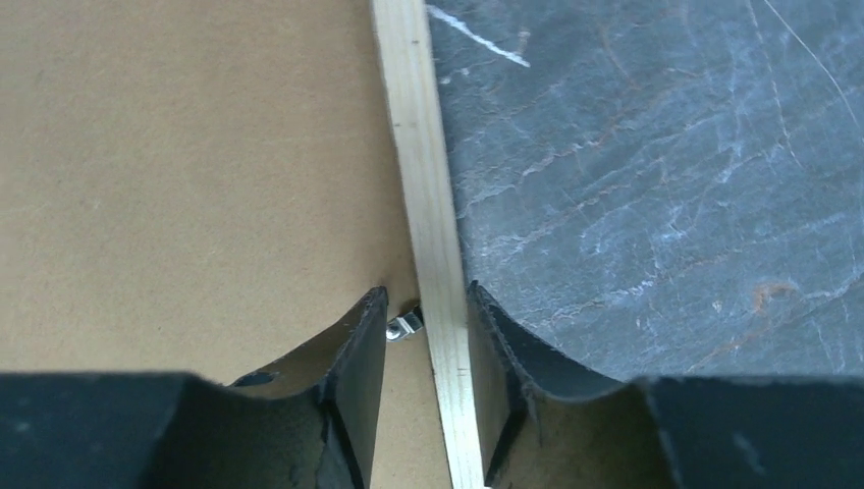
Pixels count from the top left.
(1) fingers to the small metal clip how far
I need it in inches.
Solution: 0.7 in
